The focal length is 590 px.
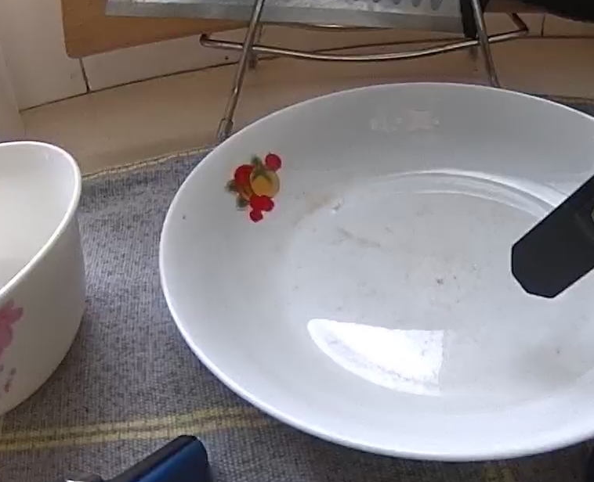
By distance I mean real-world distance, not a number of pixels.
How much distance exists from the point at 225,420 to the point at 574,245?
0.107 m

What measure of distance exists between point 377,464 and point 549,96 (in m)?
0.218

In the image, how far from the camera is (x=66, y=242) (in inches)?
6.31

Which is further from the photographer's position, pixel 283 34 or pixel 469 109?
pixel 283 34

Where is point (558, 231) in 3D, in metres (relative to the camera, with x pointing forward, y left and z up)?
(0.136, -0.065, 0.003)

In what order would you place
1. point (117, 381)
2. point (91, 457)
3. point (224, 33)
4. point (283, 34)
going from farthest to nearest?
point (283, 34), point (224, 33), point (117, 381), point (91, 457)

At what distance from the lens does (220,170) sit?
8.39 inches

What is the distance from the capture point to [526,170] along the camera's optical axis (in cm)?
22.5

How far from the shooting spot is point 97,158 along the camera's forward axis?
300 millimetres

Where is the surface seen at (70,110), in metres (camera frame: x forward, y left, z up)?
(0.360, 0.151, 0.087)

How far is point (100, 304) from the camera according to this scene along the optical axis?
20.8 cm

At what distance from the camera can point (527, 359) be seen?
16.0 cm

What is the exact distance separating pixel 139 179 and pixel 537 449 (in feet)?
0.701

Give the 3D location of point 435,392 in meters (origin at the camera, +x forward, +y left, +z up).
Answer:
(0.155, -0.038, -0.042)

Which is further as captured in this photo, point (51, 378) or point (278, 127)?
point (278, 127)

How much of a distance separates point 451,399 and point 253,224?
0.320 feet

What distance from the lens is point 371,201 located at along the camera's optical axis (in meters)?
0.226

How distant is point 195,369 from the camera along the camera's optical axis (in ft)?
0.579

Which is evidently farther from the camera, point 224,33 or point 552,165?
point 224,33

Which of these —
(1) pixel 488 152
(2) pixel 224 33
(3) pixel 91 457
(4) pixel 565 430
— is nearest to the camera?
(4) pixel 565 430

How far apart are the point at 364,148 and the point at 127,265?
107 millimetres

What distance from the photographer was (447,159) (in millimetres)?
237

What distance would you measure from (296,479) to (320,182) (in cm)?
12.3
